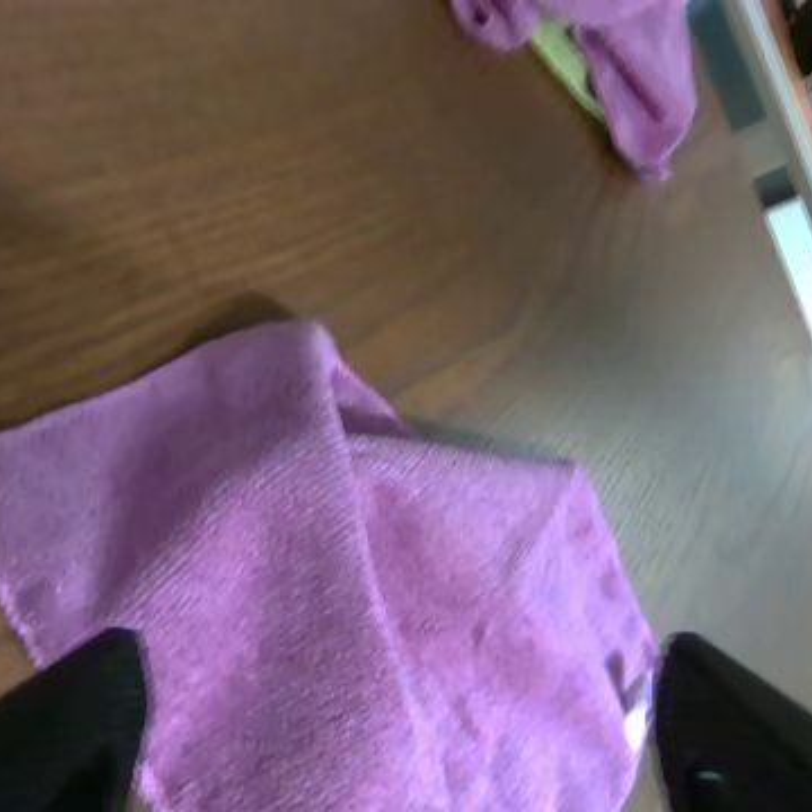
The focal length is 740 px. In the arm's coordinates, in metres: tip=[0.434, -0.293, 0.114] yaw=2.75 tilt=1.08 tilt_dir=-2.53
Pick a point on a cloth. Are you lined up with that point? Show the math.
Cloth: pixel (359, 578)
Spot straight below the gripper: (36, 678)
Gap right in the picture ≈ 0.056 m
Gap up in the picture ≈ 0.025 m
Picture right, in the arm's axes = (cos(yaw), sin(yaw)) = (cos(2.75), sin(2.75)) = (-0.924, 0.382)
Picture up, in the arm's axes = (-sin(yaw), cos(yaw)) = (-0.382, -0.924)
Move = gap right × picture right + gap up × picture up = 0.056 × (-0.924, 0.382) + 0.025 × (-0.382, -0.924) = (-0.061, -0.002) m
New position = tip + move = (0.434, -0.293) + (-0.061, -0.002) = (0.373, -0.295) m
Length of the move = √((-0.061)² + (-0.002)²) = 0.061 m
Lined up (within 0.02 m)? 0.061 ≥ 0.02, so no
